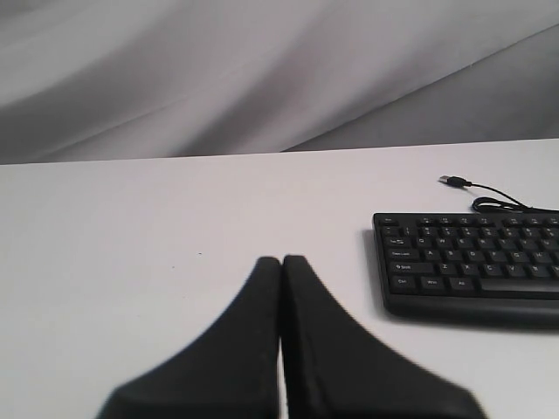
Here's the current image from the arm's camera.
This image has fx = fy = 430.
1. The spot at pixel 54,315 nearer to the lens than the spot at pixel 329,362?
No.
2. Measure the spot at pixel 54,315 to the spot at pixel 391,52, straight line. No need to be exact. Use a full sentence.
The distance separating the spot at pixel 54,315 and the spot at pixel 391,52 is roughly 620mm.
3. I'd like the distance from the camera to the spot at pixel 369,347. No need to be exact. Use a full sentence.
Seen from the camera, the spot at pixel 369,347 lies at a depth of 73mm.
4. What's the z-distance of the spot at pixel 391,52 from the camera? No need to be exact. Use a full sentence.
The camera's distance to the spot at pixel 391,52 comes out to 727mm.
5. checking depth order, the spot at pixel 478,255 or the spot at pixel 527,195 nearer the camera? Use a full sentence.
For the spot at pixel 478,255 versus the spot at pixel 527,195, closer to the camera is the spot at pixel 478,255.
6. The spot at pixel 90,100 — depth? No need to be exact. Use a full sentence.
The image puts the spot at pixel 90,100 at a depth of 729mm.
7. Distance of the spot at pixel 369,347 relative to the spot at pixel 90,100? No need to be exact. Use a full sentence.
The distance of the spot at pixel 90,100 from the spot at pixel 369,347 is about 755mm.
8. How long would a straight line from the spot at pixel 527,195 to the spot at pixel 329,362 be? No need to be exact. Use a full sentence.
The distance separating the spot at pixel 527,195 and the spot at pixel 329,362 is roughly 535mm.
